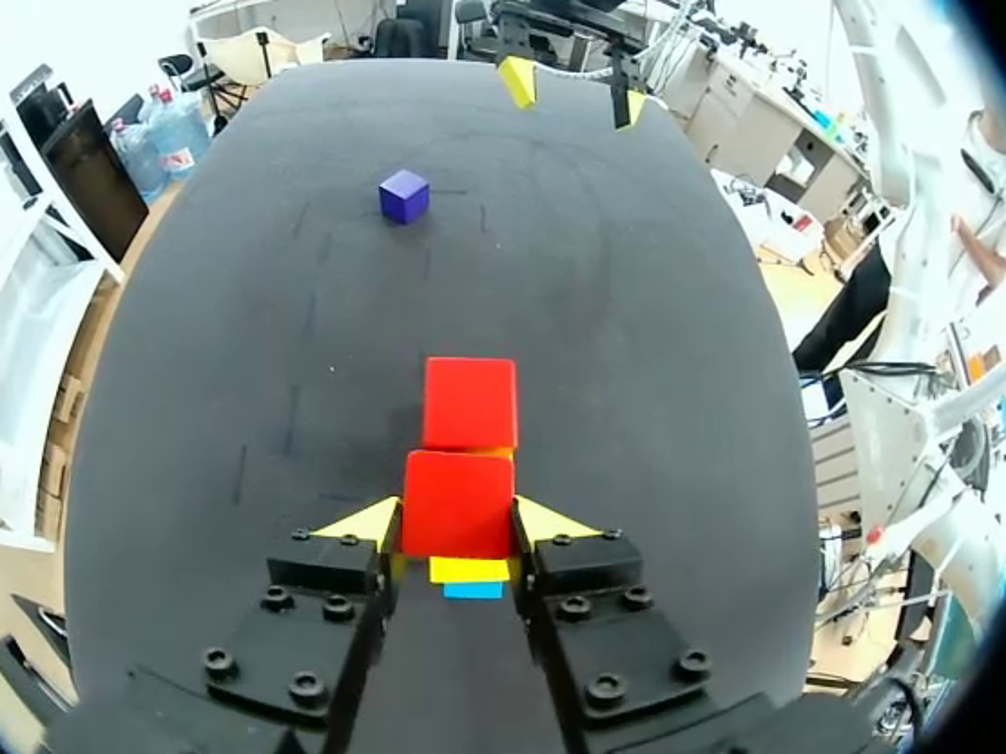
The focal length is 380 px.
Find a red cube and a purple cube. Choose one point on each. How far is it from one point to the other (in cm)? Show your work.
Red cube: at (470, 394), depth ≈ 12.5 cm
Purple cube: at (406, 191), depth ≈ 28.7 cm
Gap in the image plane ≈ 15.4 cm
Depth gap = 28.7 − 12.5 = 16.2 cm
Total distance = √(gap in the image plane² + depth gap²) = √(15.4² + 16.2²) = 22.4 cm
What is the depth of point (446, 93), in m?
0.431
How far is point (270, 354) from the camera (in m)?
0.253
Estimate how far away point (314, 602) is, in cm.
6.2
